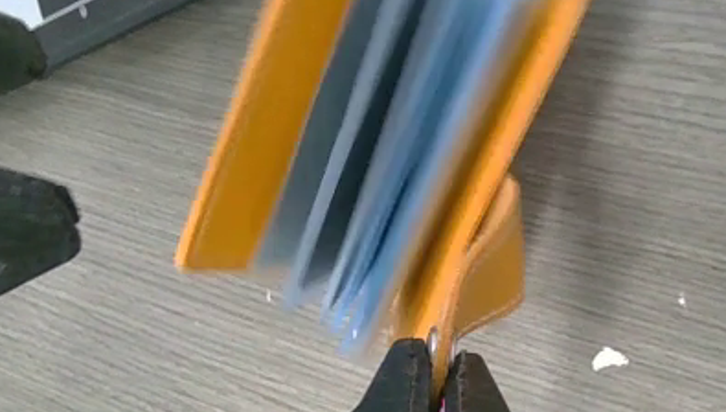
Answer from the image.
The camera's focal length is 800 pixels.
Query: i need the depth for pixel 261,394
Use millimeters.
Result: about 279mm
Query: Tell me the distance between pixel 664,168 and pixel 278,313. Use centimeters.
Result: about 14cm
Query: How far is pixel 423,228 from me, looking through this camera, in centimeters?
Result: about 17cm
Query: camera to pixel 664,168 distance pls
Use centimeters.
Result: about 21cm
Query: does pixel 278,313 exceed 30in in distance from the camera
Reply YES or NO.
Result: NO
